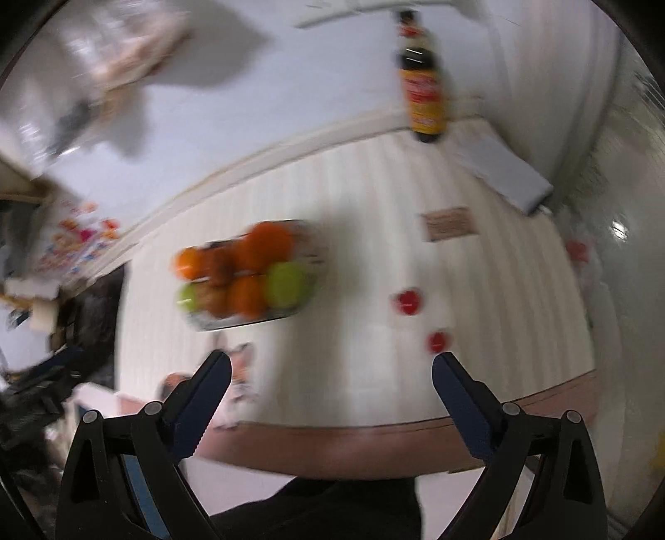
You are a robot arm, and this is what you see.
**Work out the camera-relative left/right, up/down and forward/back move that takes the dark sauce bottle at (426, 75) to the spot where the smaller red fruit at (410, 300) is. (Unit: meters)**
0.042 meters to the left; 0.320 meters down; 0.038 meters forward.

**is the smaller red fruit at (410, 300) more than 0.05 meters across**
No.

